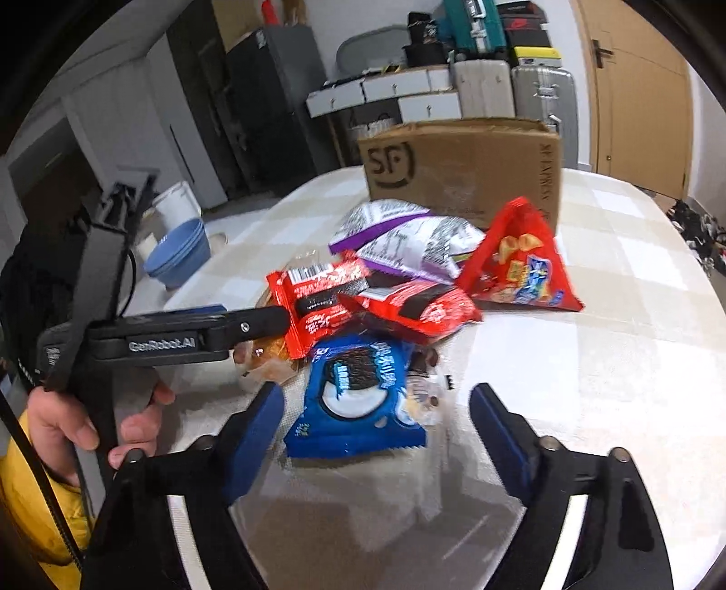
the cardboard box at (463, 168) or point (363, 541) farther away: the cardboard box at (463, 168)
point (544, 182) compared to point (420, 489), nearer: point (420, 489)
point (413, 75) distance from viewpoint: 47 in
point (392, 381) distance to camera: 6 in
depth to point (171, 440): 7 in
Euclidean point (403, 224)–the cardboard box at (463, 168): 3 in
